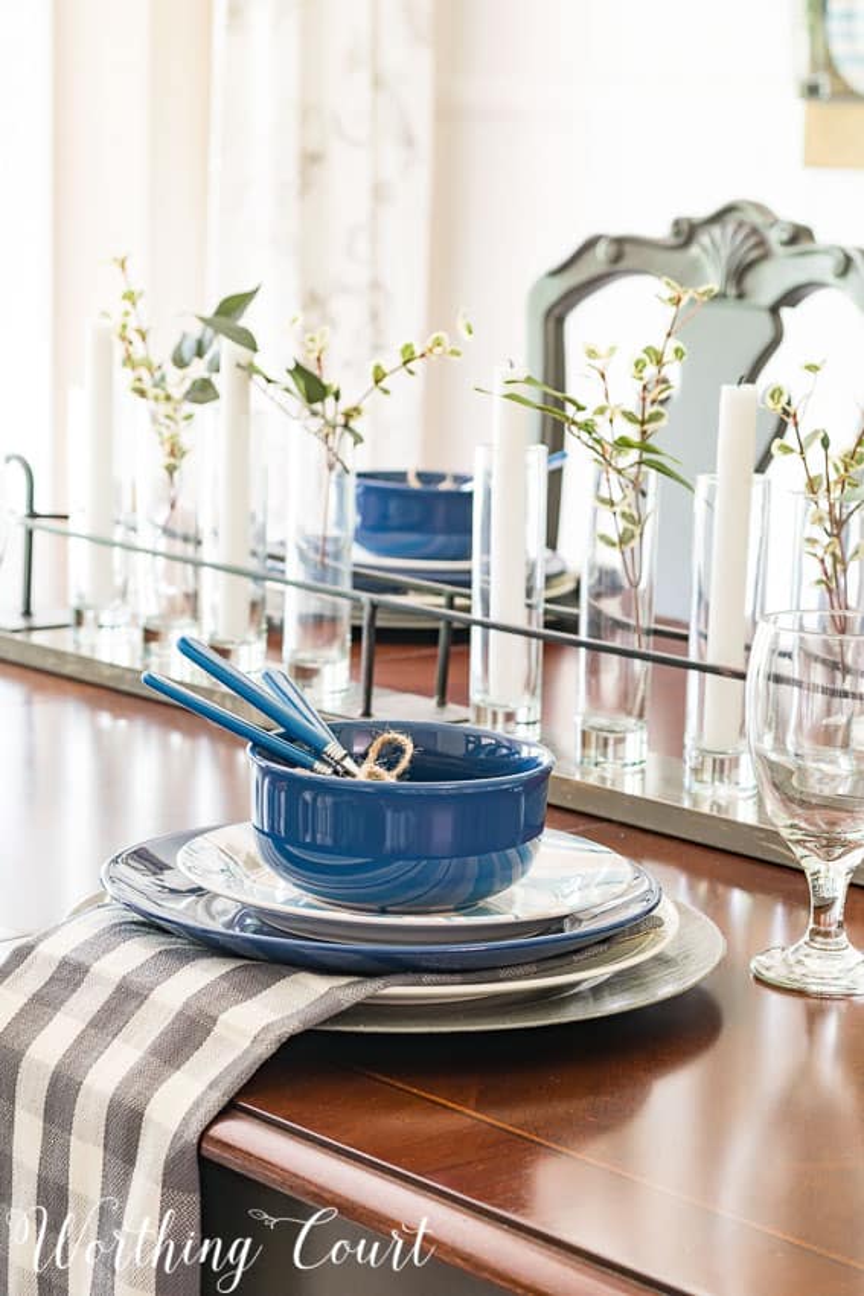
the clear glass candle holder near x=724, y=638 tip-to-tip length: 0.2 m
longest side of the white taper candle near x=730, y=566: 0.2 m
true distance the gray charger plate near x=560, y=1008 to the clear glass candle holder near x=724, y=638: 0.4 m
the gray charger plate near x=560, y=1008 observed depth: 1.4 m
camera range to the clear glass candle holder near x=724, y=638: 1.8 m
